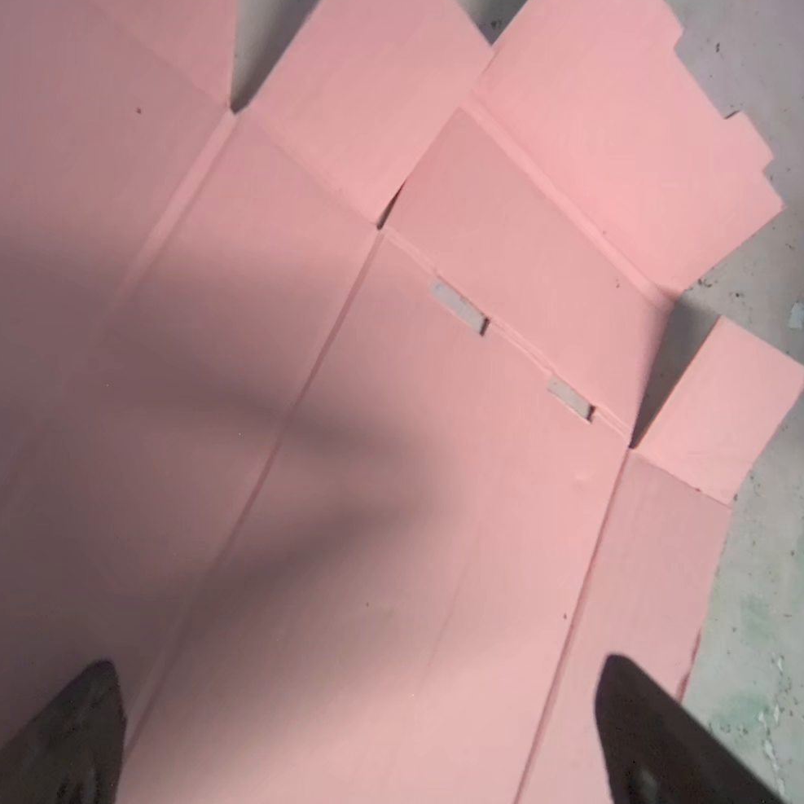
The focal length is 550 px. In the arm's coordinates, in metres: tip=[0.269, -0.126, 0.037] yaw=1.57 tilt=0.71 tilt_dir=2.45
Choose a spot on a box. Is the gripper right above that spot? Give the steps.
Box: pixel (355, 424)
Spot straight below the gripper: (289, 630)
Gap right in the image ≈ 0.016 m
Gap up in the image ≈ 0.040 m
Image right, in the arm's axes = (cos(yaw), sin(yaw)) = (cos(1.57), sin(1.57)) = (0.001, 1.000)
Image up, in the arm's axes = (-sin(yaw), cos(yaw)) = (-1.000, 0.001)
Move = gap right × image right + gap up × image up = 0.016 × (0.001, 1.000) + 0.040 × (-1.000, 0.001) = (-0.040, 0.016) m
Goal = tip + move = (0.269, -0.126) + (-0.040, 0.016) = (0.229, -0.110) m
Length of the move = √((-0.040)² + 0.016²) = 0.043 m
Lined up (within 0.02 m)? 0.043 ≥ 0.02, so no
